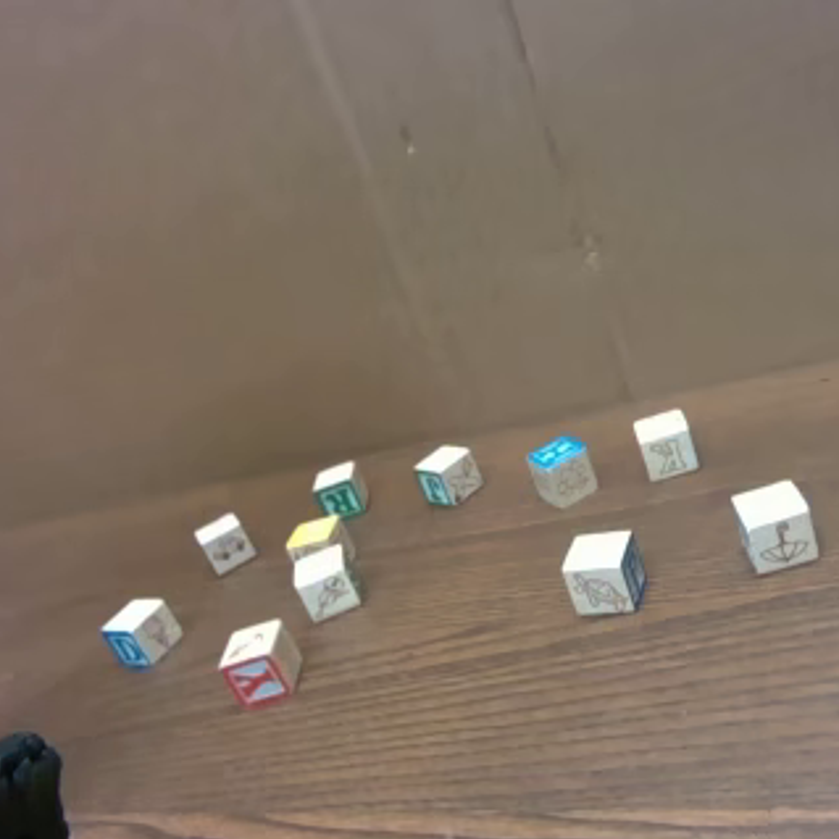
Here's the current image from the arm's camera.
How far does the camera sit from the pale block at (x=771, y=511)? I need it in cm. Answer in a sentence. The pale block at (x=771, y=511) sits 39.5 cm from the camera.
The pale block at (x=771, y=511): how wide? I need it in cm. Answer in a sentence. For the pale block at (x=771, y=511), the width is 3.2 cm.
